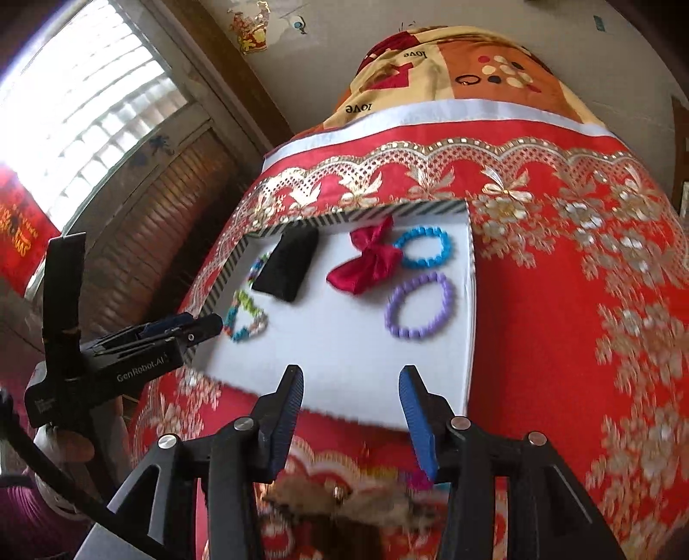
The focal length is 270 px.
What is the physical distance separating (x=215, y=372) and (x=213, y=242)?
0.452 meters

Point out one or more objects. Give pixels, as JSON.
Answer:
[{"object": "turquoise bead bracelet", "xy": [424, 248]}, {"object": "orange blanket", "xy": [474, 69]}]

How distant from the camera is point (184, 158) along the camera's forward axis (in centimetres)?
50.4

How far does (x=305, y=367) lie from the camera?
0.258 metres

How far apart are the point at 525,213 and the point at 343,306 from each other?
0.239 m

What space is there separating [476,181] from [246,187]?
2.138 feet

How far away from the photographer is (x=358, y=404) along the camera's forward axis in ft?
0.711

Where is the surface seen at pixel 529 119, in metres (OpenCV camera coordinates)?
(0.271, -0.276, 0.250)

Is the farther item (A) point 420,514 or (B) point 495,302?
(B) point 495,302

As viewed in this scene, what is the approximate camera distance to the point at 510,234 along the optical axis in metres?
0.240

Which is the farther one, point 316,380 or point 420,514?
point 316,380

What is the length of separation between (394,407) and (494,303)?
0.128 metres

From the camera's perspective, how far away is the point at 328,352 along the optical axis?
0.257 m

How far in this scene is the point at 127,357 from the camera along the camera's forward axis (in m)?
0.108

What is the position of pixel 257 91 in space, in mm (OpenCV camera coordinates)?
(-282, -675, 597)

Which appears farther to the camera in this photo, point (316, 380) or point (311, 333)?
point (311, 333)

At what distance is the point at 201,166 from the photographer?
0.555 metres

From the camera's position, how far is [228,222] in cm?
52.2
